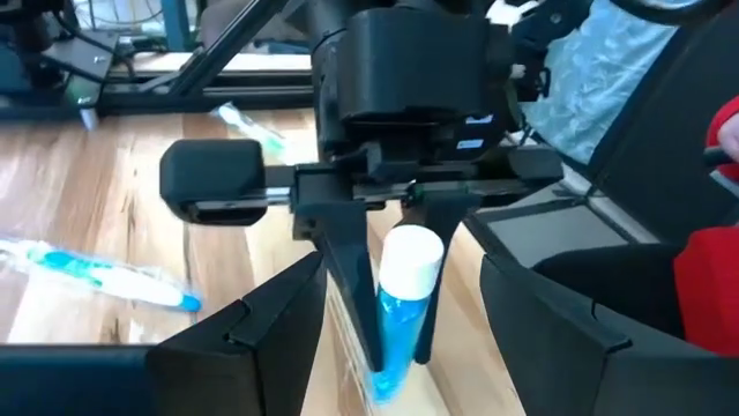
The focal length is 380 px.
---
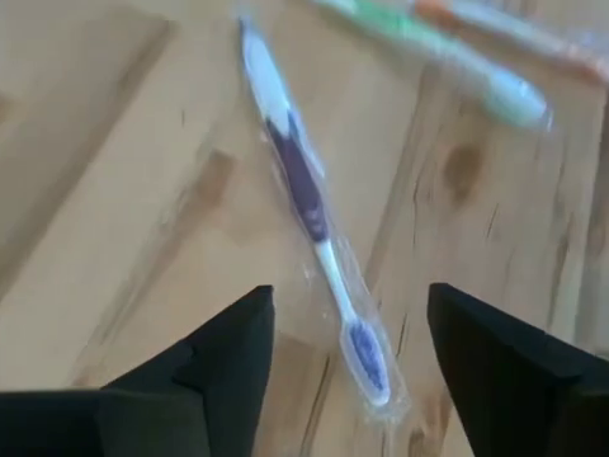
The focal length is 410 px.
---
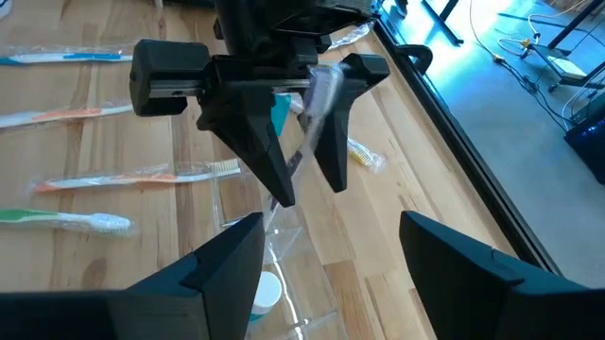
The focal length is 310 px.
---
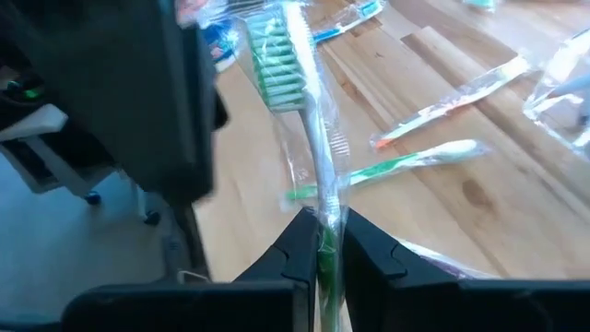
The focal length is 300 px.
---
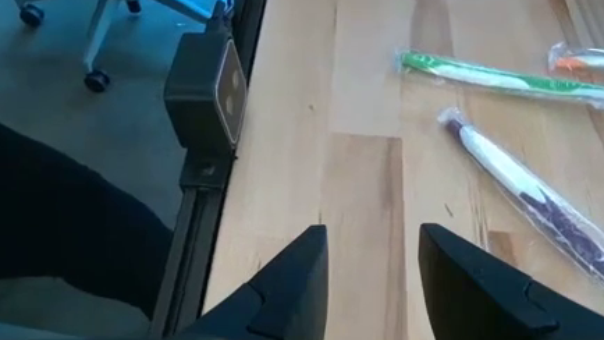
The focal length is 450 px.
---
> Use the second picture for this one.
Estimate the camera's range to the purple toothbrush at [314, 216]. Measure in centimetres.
Roughly 17.5 cm.
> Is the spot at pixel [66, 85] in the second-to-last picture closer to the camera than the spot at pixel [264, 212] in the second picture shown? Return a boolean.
True
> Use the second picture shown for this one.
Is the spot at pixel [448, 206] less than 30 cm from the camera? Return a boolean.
True
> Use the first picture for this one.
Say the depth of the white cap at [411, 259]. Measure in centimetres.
Roughly 13.6 cm.
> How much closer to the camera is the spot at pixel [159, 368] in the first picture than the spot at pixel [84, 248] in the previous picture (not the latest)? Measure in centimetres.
127.7 cm.
